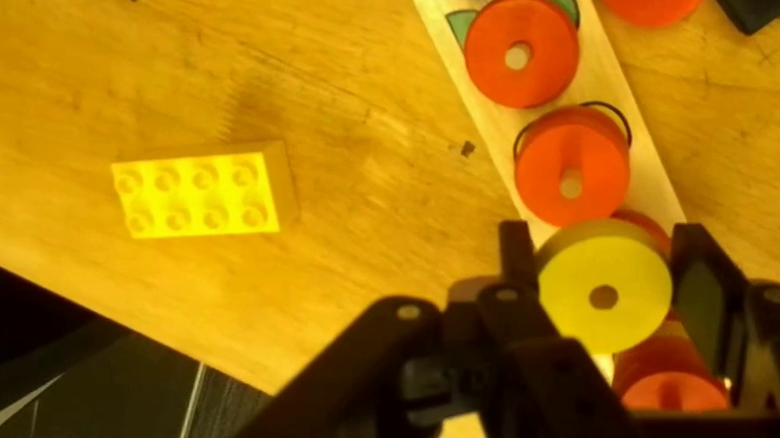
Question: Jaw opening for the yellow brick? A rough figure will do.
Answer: 34 mm.

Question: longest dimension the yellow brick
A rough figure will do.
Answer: 66 mm.

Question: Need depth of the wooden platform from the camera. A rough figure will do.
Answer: 221 mm.

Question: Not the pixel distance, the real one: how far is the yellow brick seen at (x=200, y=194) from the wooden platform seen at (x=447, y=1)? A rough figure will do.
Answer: 119 mm.

